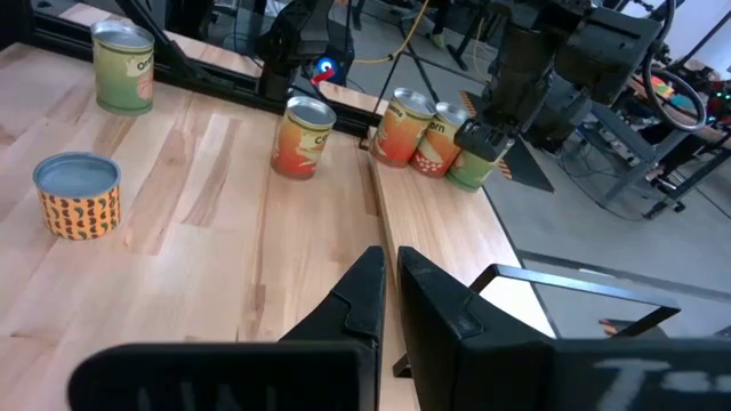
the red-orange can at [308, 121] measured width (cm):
6.1
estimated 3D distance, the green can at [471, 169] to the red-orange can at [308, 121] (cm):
26.1
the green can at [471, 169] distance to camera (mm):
579
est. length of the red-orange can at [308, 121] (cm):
11.1
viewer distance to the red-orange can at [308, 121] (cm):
47.8
